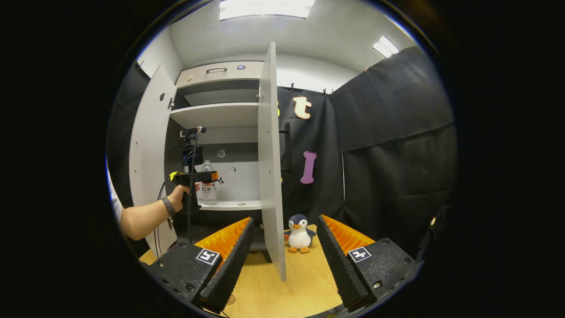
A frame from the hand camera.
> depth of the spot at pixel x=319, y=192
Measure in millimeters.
1189 mm.
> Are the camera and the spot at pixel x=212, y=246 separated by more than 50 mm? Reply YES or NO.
YES.
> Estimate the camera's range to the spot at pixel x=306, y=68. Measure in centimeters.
134.4 cm.
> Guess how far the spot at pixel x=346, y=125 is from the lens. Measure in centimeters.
115.5 cm.
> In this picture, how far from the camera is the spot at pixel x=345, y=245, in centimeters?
8.0 cm.
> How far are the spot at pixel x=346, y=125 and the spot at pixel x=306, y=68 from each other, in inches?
39.7 in.
